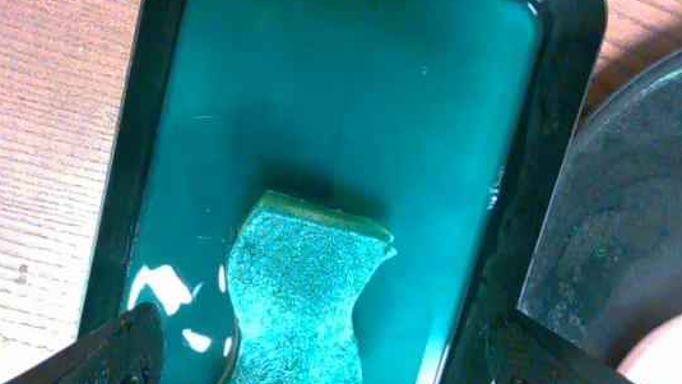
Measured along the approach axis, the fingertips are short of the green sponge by 8.4 centimeters.
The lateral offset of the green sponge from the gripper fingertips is 0.6 centimeters to the left.
